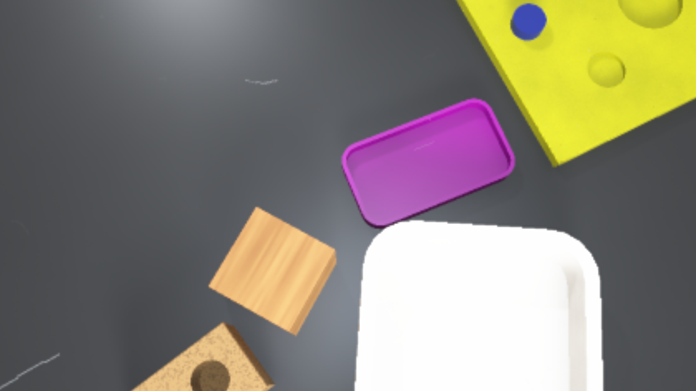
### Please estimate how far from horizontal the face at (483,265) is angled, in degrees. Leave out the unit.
0

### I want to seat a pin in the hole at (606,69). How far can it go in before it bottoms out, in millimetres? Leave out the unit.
4

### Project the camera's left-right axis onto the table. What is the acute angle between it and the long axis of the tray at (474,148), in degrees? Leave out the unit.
22

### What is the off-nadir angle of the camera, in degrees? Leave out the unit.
14

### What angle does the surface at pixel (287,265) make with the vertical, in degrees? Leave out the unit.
90

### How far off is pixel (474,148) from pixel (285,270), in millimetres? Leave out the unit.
131

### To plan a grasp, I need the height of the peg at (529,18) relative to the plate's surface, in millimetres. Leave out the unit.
8

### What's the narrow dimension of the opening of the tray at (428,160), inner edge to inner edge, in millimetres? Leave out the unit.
44

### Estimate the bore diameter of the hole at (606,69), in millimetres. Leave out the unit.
22

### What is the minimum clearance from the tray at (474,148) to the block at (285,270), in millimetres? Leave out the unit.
27

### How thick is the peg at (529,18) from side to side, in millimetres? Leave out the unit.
19

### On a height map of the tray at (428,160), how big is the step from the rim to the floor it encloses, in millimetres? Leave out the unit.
8

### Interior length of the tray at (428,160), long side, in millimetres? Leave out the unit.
85

